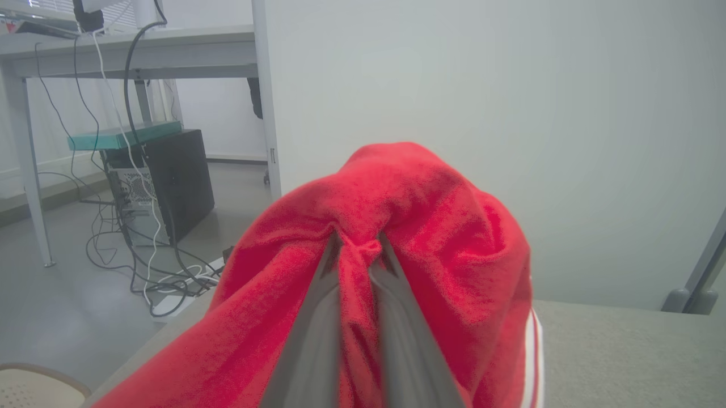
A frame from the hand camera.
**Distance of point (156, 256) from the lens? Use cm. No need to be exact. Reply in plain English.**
It's about 114 cm away.

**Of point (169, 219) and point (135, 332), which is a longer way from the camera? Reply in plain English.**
I think point (169, 219).

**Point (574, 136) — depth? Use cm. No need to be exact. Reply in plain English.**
Approximately 51 cm.

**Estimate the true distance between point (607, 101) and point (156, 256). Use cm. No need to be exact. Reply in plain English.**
Roughly 150 cm.

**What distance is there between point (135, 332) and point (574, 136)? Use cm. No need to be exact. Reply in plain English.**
About 122 cm.

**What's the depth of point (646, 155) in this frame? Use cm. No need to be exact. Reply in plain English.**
50 cm or so.

